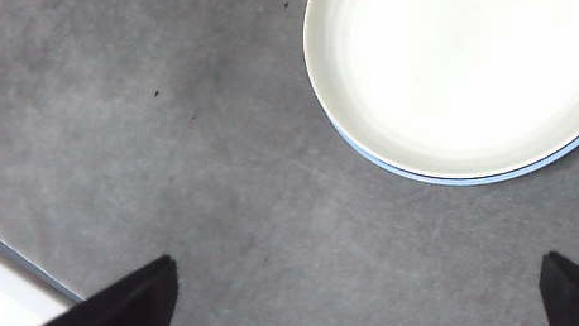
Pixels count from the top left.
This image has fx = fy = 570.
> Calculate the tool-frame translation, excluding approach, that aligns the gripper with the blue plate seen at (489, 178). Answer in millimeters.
Move the gripper 74mm to the right and 68mm down.
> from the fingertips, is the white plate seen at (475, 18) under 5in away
no
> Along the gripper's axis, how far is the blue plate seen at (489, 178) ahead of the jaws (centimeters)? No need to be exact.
About 19cm along the axis.
